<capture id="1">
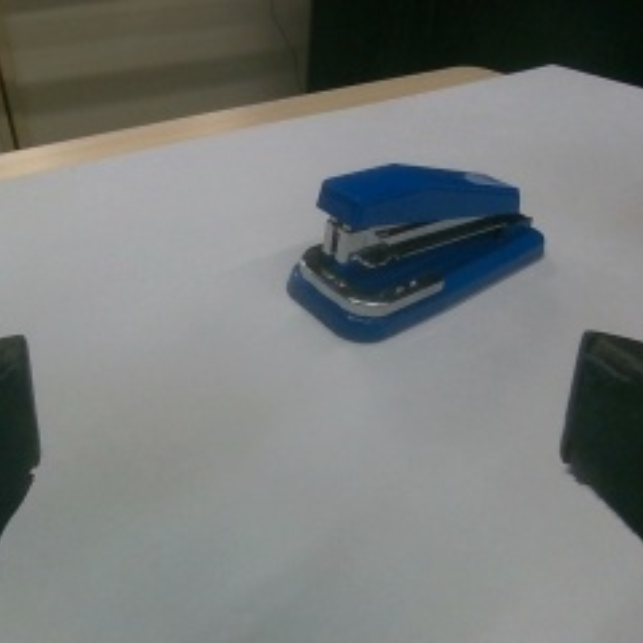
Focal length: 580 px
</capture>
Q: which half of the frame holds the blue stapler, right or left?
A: right
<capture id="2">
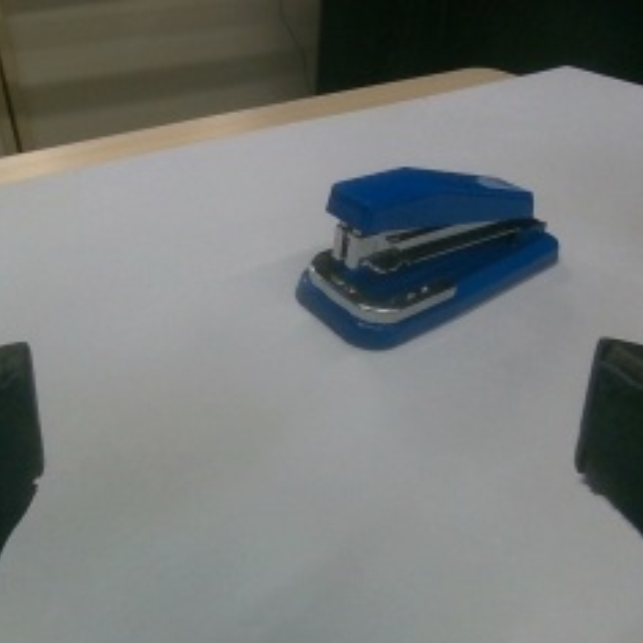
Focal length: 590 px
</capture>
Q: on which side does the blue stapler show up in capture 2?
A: right
